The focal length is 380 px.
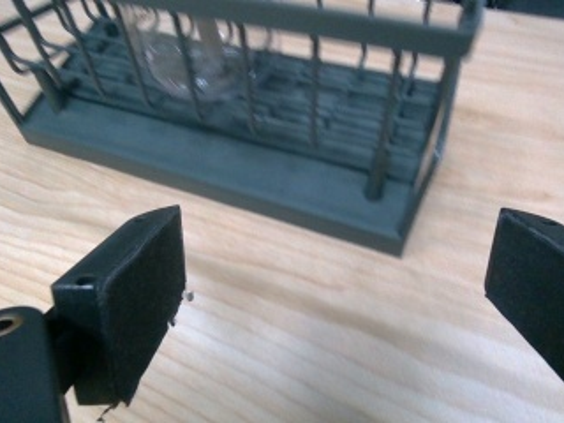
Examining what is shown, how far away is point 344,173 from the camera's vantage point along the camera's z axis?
184mm

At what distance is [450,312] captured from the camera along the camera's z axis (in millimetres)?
157

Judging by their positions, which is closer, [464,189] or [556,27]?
[464,189]

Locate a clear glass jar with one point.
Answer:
[168, 67]

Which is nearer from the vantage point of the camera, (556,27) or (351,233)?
(351,233)

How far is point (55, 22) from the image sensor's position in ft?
1.169

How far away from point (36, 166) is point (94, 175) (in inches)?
1.47

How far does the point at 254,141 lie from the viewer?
7.85 inches

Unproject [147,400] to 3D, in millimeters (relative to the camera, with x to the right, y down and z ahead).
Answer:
(-48, 68, 139)

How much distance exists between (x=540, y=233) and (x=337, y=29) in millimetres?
88

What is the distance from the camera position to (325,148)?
192mm

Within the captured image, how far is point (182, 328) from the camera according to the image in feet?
0.514

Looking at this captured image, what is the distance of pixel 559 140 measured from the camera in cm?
22.9

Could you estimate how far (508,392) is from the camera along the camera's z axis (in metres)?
0.136

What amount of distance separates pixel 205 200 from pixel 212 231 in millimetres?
22

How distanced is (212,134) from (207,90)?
26 millimetres

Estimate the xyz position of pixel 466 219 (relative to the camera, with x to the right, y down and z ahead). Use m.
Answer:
(0.093, 0.004, 0.190)

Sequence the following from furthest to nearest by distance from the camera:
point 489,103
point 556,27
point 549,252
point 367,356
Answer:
1. point 556,27
2. point 489,103
3. point 367,356
4. point 549,252
